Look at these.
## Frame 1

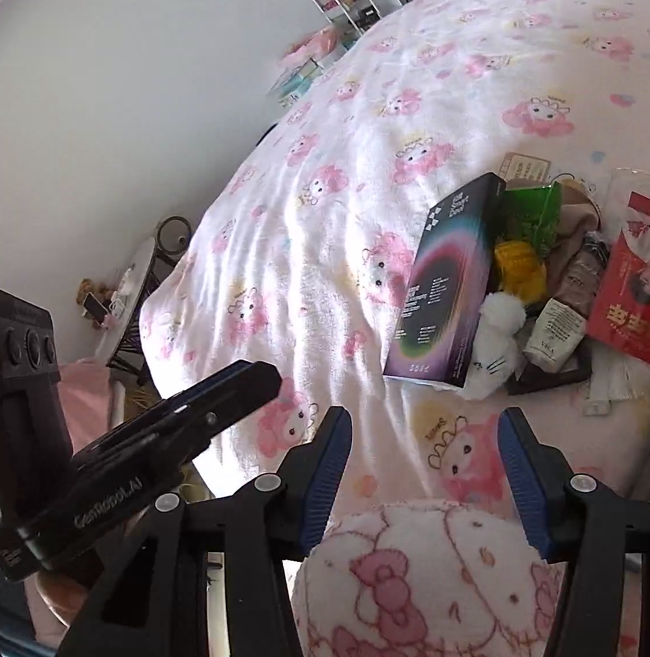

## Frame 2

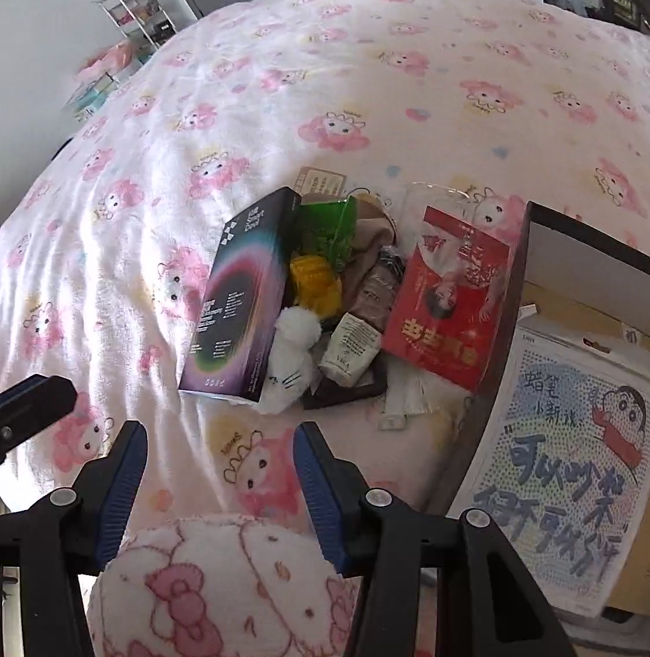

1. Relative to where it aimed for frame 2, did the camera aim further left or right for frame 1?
left
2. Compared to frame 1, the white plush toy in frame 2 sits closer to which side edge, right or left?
left
